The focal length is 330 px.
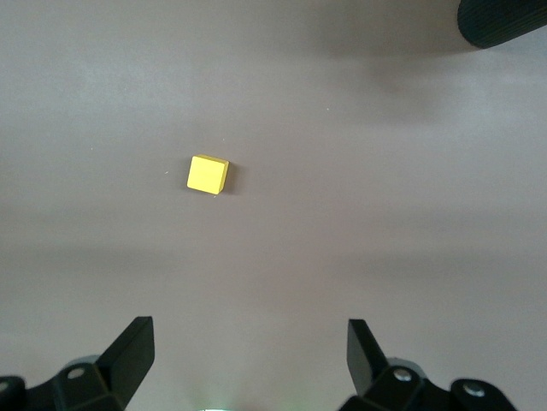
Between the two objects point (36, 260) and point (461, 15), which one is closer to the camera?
point (461, 15)

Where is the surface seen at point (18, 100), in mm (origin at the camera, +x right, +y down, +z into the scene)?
(-423, -174, 538)

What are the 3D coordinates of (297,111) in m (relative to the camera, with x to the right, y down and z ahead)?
(0.035, -0.152, 0.528)

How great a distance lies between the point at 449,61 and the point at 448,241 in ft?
0.957

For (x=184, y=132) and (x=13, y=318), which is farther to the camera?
(x=13, y=318)

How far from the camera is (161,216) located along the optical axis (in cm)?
57.3

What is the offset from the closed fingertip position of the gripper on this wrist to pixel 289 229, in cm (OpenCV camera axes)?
(3.4, -2.0, 40.6)

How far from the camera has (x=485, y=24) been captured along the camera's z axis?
439 millimetres

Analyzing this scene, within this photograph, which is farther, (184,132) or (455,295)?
(455,295)

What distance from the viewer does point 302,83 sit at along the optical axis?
0.518 meters

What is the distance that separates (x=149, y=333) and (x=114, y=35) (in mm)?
528

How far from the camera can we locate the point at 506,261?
22.38 inches

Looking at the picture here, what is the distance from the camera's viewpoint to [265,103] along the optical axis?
20.73 inches

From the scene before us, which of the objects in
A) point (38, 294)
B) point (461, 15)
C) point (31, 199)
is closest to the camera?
point (461, 15)

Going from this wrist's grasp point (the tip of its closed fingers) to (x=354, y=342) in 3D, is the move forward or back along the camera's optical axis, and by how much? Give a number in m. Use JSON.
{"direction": "back", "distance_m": 0.029}

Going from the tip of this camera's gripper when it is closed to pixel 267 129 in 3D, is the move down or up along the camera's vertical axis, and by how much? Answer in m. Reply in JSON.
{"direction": "up", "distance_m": 0.184}

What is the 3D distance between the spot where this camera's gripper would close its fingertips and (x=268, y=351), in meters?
0.506

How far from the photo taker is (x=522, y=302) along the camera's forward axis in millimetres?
584

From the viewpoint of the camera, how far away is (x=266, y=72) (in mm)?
517

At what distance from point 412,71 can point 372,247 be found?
0.291 metres

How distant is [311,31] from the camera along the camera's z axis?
502 mm

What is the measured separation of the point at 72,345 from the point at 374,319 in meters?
0.579

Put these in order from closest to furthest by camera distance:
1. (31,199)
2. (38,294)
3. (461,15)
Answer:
1. (461,15)
2. (31,199)
3. (38,294)

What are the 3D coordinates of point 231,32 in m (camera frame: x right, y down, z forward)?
(-0.068, -0.267, 0.506)

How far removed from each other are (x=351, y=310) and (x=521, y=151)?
386mm

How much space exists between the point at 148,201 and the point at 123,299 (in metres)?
0.195

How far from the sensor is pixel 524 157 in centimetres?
53.1
